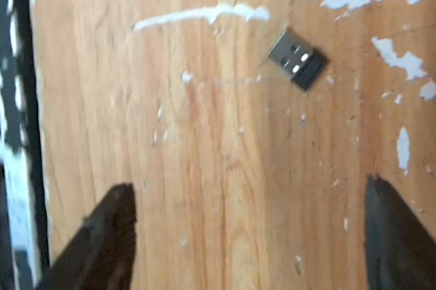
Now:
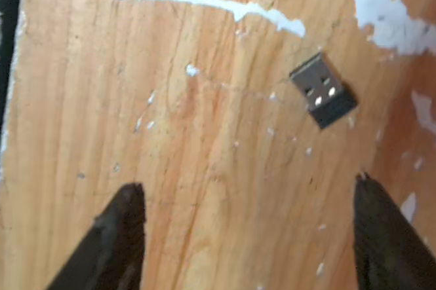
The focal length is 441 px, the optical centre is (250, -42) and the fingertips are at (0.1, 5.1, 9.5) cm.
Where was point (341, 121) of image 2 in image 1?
[322, 82]
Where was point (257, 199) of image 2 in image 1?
[273, 175]
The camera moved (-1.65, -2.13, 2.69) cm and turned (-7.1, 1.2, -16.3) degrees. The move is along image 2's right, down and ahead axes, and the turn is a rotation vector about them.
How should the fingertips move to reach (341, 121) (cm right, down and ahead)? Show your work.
Same point in image 1: (322, 82)
Lens distortion: small
Corrected for the turn = (322, 82) rotated by (7.1, -1.2, 16.3) degrees = (282, 39)
Parallax in y = 39 - 121 = -82 px
Pixels from centre = 39 - (-42) = 81 px
Depth = (focal length * move down - pixels from centre * move ahead) / parallax = (441 * (-2.13) - 81 * 2.69) / (-82) = (-939.33 - 217.89) / (-82) = -1157.22 / (-82) = 14.1 cm
Right of the camera ≈ 2.9 cm
Down from the camera ≈ 4.9 cm
From the fingertips = (right, down, depth) - fingertips = (2.9, 4.9, 14.1) - (0.1, 5.1, 9.5) = (2.8, -0.2, 4.6) cm
Would closing now pinch that exact spot? no
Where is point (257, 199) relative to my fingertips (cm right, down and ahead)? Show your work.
Same point in image 1: (273, 175)
Lens distortion: small
Corrected for the turn = (273, 175) rotated by (7.1, -1.2, 16.3) degrees = (212, 108)
Parallax in y = 108 - 199 = -91 px
Pixels from centre = 108 - (-42) = 150 px
Depth = (focal length * move down - pixels from centre * move ahead) / parallax = (441 * (-2.13) - 150 * 2.69) / (-91) = (-939.33 - 403.5) / (-91) = -1342.83 / (-91) = 14.8 cm
Right of the camera ≈ 0.2 cm
Down from the camera ≈ 7.6 cm
From the fingertips = (right, down, depth) - fingertips = (0.2, 7.6, 14.8) - (0.1, 5.1, 9.5) = (0.1, 2.5, 5.3) cm
Would closing now pinch that exact spot? no
